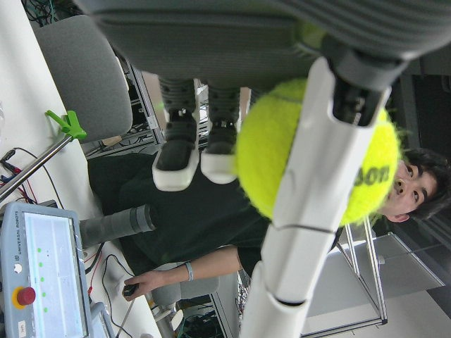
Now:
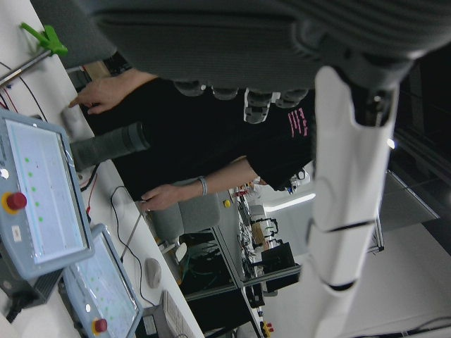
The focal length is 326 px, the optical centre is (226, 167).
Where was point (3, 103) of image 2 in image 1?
[23, 191]
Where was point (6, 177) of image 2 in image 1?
[19, 271]
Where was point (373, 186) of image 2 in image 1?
moved
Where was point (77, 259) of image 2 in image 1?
out of view
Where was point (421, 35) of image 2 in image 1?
on the gripper
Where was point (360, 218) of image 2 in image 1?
moved
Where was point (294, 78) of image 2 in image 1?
on the gripper
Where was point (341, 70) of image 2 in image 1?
on the gripper
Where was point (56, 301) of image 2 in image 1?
out of view
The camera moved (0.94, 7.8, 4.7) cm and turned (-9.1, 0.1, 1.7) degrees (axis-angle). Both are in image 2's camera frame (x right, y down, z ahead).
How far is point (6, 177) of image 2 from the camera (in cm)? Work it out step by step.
Same point in image 1: (19, 271)
Lens distortion: small
Corrected for the turn = (19, 271) rotated by (9.1, -0.1, -1.7) degrees = (28, 222)
Shift in y = 222 - 177 = 45 px
Pixels from centre = 222 - 167 = 55 px
Depth = (focal length × move down - pixels from centre × move ahead) / shift = (326 × 7.8 - 55 × 4.7) / 45 = (2542.8 - 258.5) / 45 = 2284.3 / 45 = 50.8 cm
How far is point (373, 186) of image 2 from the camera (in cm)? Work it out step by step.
Same point in image 1: it moved, so can't triangulate
Depth by eye ≈ 10.2 cm
